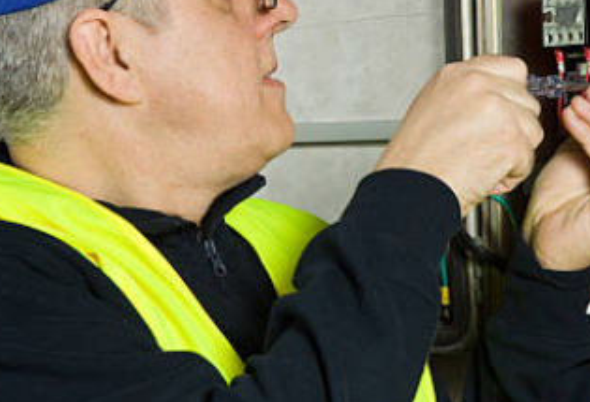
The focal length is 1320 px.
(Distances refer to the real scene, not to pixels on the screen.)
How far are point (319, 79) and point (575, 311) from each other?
1.99ft

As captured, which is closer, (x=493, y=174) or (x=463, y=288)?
(x=493, y=174)

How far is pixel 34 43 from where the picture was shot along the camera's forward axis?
1190 mm

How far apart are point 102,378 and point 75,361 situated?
0.02m

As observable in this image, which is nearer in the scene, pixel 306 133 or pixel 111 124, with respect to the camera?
pixel 111 124

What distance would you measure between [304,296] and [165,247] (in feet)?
0.90

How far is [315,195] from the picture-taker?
1.85 metres

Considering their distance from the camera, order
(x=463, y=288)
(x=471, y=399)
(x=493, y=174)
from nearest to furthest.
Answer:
(x=493, y=174) → (x=471, y=399) → (x=463, y=288)

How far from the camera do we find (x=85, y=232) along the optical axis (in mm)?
1143

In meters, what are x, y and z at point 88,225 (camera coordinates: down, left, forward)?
(0.02, 0.18, 1.15)

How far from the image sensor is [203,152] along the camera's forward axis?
4.00ft

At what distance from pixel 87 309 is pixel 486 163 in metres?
0.35

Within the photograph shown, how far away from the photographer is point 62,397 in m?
0.94

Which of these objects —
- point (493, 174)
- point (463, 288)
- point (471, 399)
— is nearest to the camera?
point (493, 174)

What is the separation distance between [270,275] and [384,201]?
345 millimetres

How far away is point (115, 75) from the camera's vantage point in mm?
1189

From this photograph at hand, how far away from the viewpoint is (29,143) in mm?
1233

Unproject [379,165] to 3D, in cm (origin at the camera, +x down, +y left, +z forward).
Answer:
(-3, -7, 110)

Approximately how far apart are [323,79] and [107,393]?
0.95 meters

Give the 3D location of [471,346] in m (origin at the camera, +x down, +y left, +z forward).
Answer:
(0.19, -0.23, 1.73)

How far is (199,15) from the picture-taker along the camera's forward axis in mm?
1204

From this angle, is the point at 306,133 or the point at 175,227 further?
the point at 306,133

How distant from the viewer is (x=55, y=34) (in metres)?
1.19
